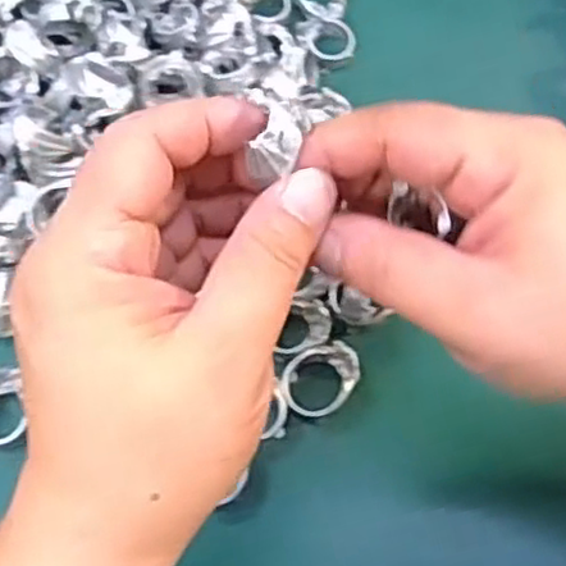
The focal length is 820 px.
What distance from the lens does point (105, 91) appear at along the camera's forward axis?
34.2cm

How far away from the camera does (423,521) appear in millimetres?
334

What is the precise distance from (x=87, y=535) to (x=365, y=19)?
1.020 ft

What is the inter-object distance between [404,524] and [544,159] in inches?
7.31

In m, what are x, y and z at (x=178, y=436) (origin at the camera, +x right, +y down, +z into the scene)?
(-0.023, 0.034, 0.200)

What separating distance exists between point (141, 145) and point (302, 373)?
0.169 meters

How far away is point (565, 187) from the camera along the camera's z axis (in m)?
0.200

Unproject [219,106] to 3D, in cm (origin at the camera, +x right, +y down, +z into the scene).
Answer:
(-1.6, -4.7, 21.7)

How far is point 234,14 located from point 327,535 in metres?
0.225

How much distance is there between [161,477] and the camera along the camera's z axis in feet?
0.655

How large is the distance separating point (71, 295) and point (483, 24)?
0.301m

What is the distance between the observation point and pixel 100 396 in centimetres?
19.7

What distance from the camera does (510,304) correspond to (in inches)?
8.01

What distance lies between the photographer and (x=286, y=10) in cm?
40.1

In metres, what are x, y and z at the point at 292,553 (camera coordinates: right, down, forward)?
(0.006, 0.102, 0.336)

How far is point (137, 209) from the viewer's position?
0.678ft

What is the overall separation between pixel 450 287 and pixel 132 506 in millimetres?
90

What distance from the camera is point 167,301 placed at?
0.689 feet
